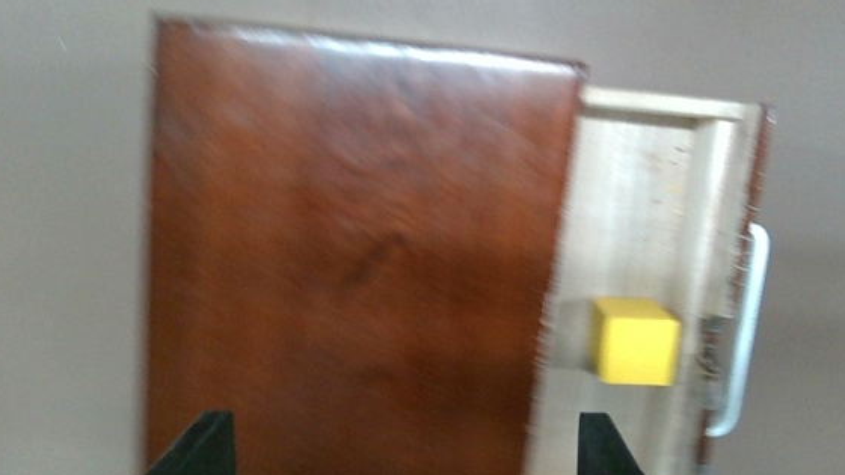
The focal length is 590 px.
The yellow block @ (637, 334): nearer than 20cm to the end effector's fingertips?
No
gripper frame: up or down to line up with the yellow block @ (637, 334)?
Down
